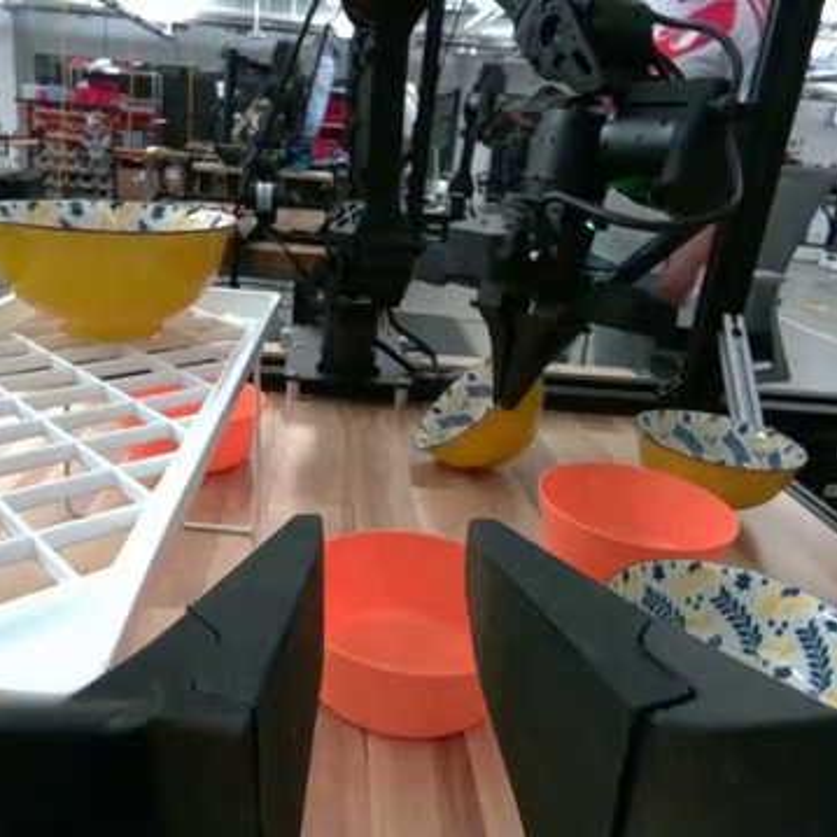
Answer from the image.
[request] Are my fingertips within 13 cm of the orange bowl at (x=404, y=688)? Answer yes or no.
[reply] No
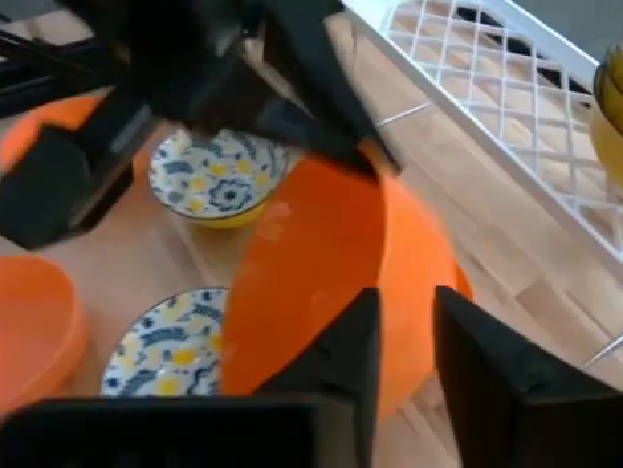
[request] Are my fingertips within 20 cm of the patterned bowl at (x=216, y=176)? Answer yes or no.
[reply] No
